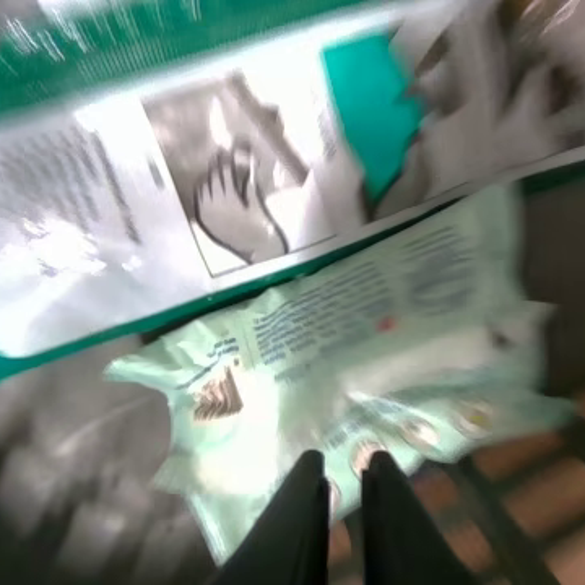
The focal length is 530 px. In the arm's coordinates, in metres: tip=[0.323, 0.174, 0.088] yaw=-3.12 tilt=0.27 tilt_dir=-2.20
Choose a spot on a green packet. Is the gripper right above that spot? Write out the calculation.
Green packet: at (377, 356)
Going straight down, the gripper lands at: (301, 355)
Offset right in the image ≈ 0.023 m
Offset up in the image ≈ -0.001 m
Image right, in the arm's axes = (cos(yaw), sin(yaw)) = (cos(-3.12), sin(-3.12)) = (-1.000, -0.022)
Image up, in the arm's axes = (-sin(yaw), cos(yaw)) = (0.022, -1.000)
Move = offset right × image right + offset up × image up = 0.023 × (-1.000, -0.022) + (-0.001) × (0.022, -1.000) = (-0.023, 0.000) m
New position = tip + move = (0.323, 0.174) + (-0.023, 0.000) = (0.300, 0.174) m
Distance to move = √((-0.023)² + 0.000²) = 0.023 m
Lined up (within 0.02 m)? 0.023 ≥ 0.02, so no
